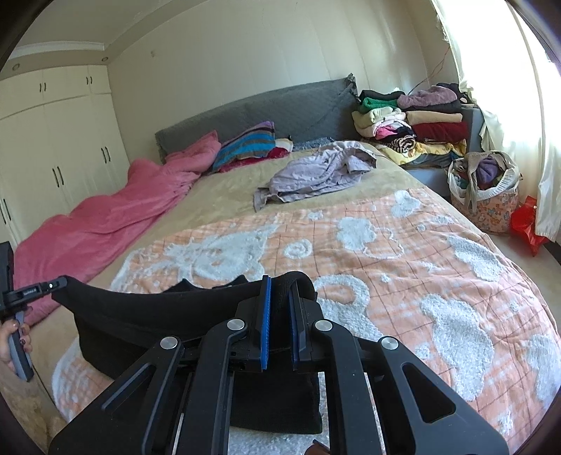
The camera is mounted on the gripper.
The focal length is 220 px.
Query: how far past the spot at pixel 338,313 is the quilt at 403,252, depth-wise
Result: The gap is 6.8 cm.
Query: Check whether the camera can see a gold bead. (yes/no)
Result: No
